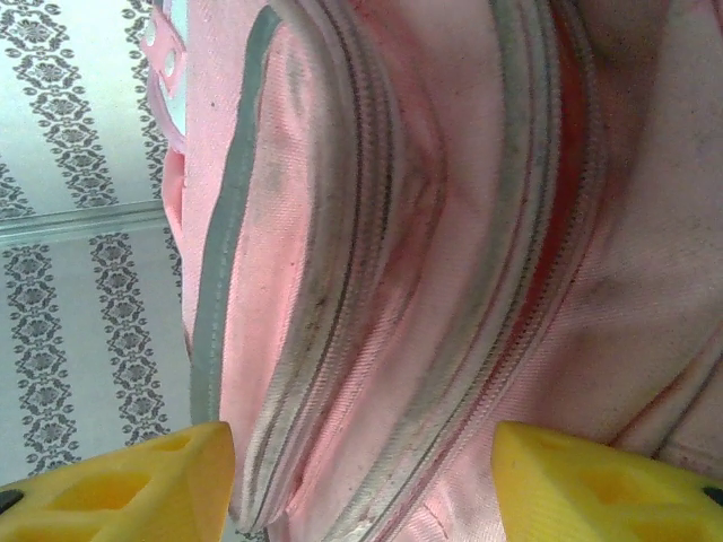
Input: Estimate the camera's range to pixel (x=78, y=394).
Output: ~733 millimetres
Input: Estimate the camera's range to pixel (x=69, y=290).
Output: ~792 millimetres
Input: Along the viewing direction, how far away is pixel (x=94, y=299)?
Output: ~800 millimetres
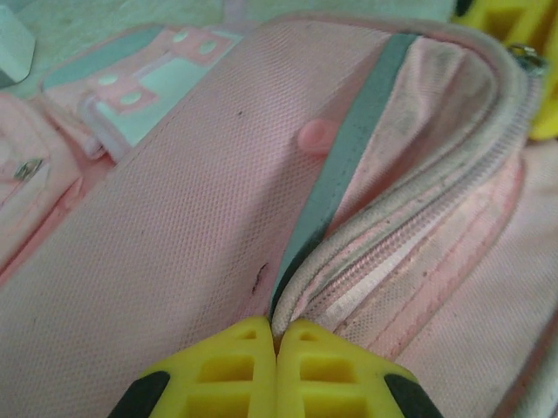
Input: Estimate the camera's range to pixel (x=224, y=189).
Output: ~142 millimetres
Input: Estimate the camera's range to pixel (x=350, y=251).
Output: ~92 millimetres
Input: Along the viewing direction, how far away is pixel (x=461, y=279)?
Output: ~115 millimetres
